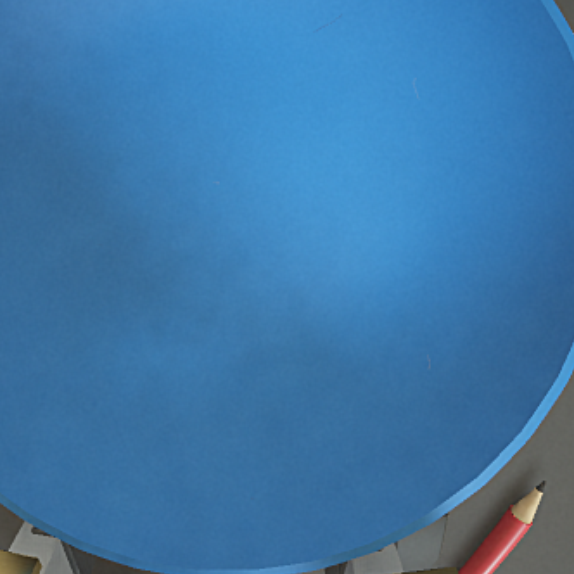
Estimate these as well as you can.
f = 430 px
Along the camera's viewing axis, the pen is 105 mm out.
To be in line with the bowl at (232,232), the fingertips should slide 8 mm right.
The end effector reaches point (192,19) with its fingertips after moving 0 mm left, 121 mm up and 8 mm forward.
